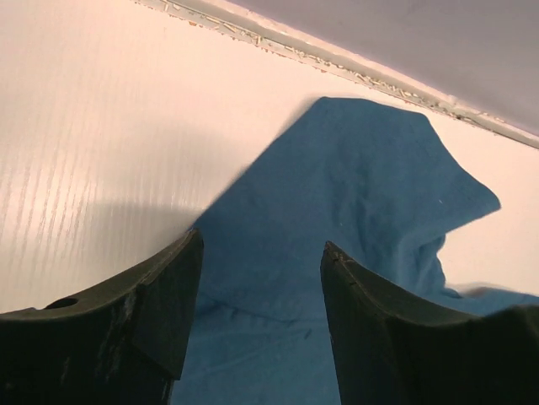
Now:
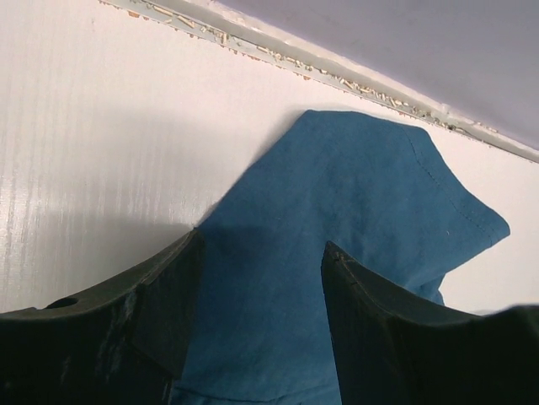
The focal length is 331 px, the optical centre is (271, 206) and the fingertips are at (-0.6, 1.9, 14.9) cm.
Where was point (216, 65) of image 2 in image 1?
[251, 61]
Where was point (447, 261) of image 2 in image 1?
[439, 225]
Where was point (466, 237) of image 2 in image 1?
[458, 207]
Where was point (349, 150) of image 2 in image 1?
[355, 130]
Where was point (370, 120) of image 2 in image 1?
[374, 105]
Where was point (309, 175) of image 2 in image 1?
[322, 149]
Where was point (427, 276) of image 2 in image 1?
[421, 237]
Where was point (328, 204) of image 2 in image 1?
[338, 173]
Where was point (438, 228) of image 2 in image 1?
[431, 197]
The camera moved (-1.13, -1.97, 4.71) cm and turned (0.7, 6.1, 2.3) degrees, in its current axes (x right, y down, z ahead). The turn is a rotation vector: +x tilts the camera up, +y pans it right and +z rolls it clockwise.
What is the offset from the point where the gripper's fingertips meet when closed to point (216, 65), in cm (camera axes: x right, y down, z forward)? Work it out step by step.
Same point in image 1: (251, 61)
Lens distortion: small
Without the rotation = (251, 61) rotated by (-0.7, -6.1, -2.3) degrees = (210, 66)
Shift in x = 210 - 216 = -6 px, too small to triangulate
Depth by eye ≈ 15.7 cm
Right of the camera = (x - centre x) · depth / focal length = (216 - 271) · 15.7 / 331 = -2.6 cm
Down from the camera = (y - centre y) · depth / focal length = (65 - 206) · 15.7 / 331 = -6.7 cm
From the fingertips = (right, down, depth) - fingertips = (-2.6, -6.7, 15.7) - (-0.6, 1.9, 14.9) = (-2.0, -8.6, 0.8) cm
Between the fingers? no
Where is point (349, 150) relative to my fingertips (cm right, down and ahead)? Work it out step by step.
Same point in image 1: (355, 130)
Lens distortion: small
Without the rotation = (355, 130) rotated by (-0.7, -6.1, -2.3) degrees = (315, 133)
Shift in x = 315 - 349 = -34 px
Pixels from centre = 315 - 271 = 44 px
Depth = (focal length · move right - pixels from centre · move ahead) / shift = (331 · (-1.13) - 44 · 4.71) / (-34) = (-374.03 - 207.24) / (-34) = -581.27 / (-34) = 17.1 cm
Right of the camera = (x - centre x) · depth / focal length = (349 - 271) · 17.1 / 331 = 4.0 cm
Down from the camera = (y - centre y) · depth / focal length = (150 - 206) · 17.1 / 331 = -2.9 cm
From the fingertips = (right, down, depth) - fingertips = (4.0, -2.9, 17.1) - (-0.6, 1.9, 14.9) = (4.6, -4.8, 2.2) cm
Between the fingers? no
